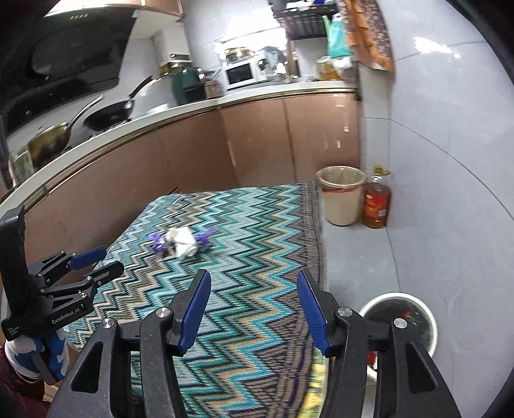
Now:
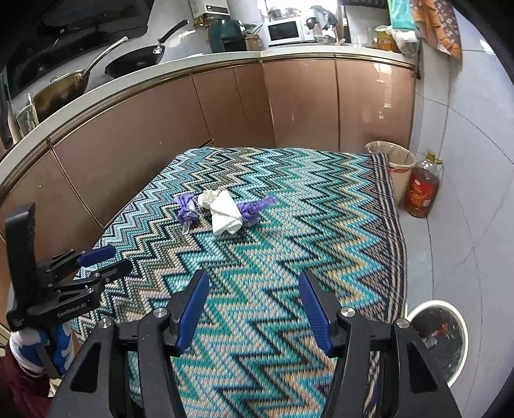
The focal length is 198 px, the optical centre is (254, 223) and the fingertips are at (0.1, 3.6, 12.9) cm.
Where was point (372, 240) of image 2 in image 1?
[293, 248]
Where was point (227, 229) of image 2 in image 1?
[186, 253]
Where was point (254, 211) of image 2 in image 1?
[206, 239]
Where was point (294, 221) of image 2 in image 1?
[235, 244]
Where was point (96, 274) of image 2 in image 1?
[88, 277]
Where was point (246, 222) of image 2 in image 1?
[200, 247]
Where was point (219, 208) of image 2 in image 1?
[181, 240]
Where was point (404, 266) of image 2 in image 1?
[321, 262]
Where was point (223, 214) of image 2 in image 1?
[183, 243]
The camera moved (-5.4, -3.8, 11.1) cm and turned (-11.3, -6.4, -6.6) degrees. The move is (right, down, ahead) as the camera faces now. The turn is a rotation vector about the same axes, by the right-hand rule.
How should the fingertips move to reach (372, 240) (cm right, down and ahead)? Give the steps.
Same point in image 1: (293, 248)
Lens distortion: too large to triangulate
Depth by eye ≈ 24.0 cm
Right of the camera ≈ 16.5 cm
Down from the camera ≈ 2.4 cm
From the fingertips = (right, down, depth) − fingertips = (16.5, 2.4, 24.0) − (0.1, 3.6, 12.9) = (16.4, -1.2, 11.1) cm
Between the fingers? no
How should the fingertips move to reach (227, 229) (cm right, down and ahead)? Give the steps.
Same point in image 1: (186, 253)
Lens distortion: too large to triangulate
Depth by eye ≈ 28.6 cm
Right of the camera = (x − centre x) × depth ÷ focal length = (227 − 254) × 28.6 ÷ 198 = -3.9 cm
Down from the camera = (y − centre y) × depth ÷ focal length = (229 − 223) × 28.6 ÷ 198 = 0.9 cm
From the fingertips = (right, down, depth) − fingertips = (-3.9, 0.9, 28.6) − (0.1, 3.6, 12.9) = (-4.0, -2.7, 15.7) cm
Between the fingers? no
